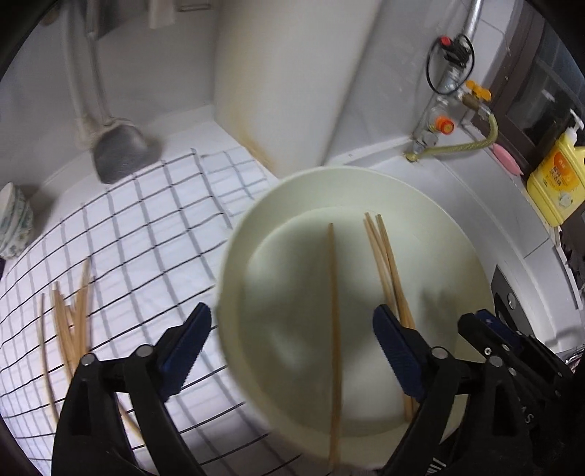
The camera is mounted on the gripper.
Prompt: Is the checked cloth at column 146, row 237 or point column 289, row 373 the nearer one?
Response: point column 289, row 373

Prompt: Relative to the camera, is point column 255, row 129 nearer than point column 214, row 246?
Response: no

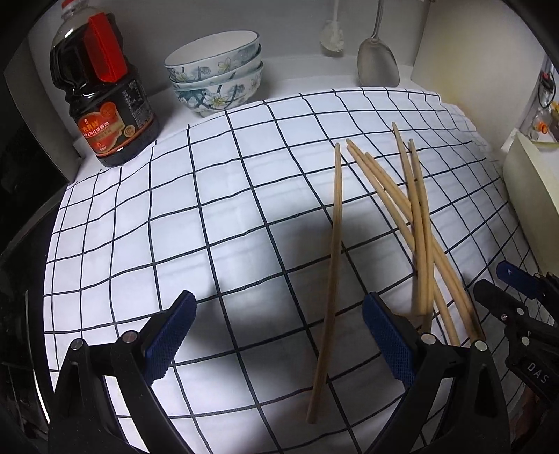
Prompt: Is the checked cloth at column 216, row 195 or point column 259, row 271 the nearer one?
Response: point column 259, row 271

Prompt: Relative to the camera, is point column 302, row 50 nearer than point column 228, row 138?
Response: no

